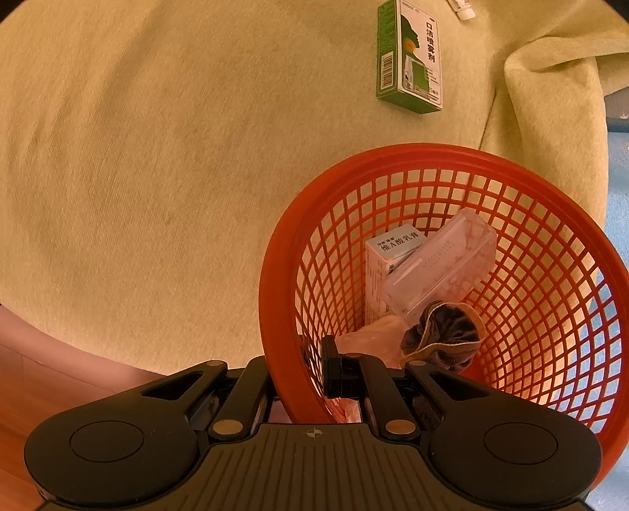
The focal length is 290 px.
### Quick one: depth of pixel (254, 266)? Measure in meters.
0.220 m

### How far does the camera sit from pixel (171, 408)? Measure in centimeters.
6.0 cm

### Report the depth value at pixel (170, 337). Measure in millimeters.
202 mm

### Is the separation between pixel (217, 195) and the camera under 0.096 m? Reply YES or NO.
NO

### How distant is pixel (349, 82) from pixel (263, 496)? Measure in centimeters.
27.6 cm

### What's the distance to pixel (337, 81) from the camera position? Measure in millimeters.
213 mm

